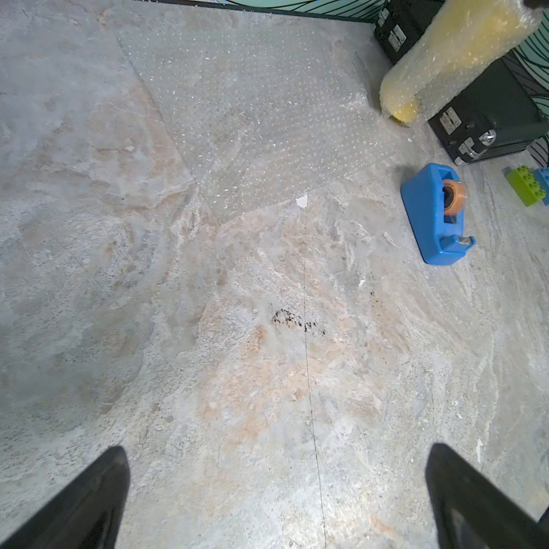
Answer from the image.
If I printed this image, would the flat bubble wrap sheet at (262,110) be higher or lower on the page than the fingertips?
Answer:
The flat bubble wrap sheet at (262,110) is higher in the image.
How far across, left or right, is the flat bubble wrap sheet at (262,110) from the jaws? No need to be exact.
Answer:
2 centimetres to the left or so.
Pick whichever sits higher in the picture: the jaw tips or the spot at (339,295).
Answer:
In the picture, the spot at (339,295) appears higher than the jaw tips.
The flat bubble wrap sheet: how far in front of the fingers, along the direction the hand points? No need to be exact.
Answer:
Looks like 38 centimetres.
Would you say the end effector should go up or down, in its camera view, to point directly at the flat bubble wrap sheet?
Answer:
Move the hand up.
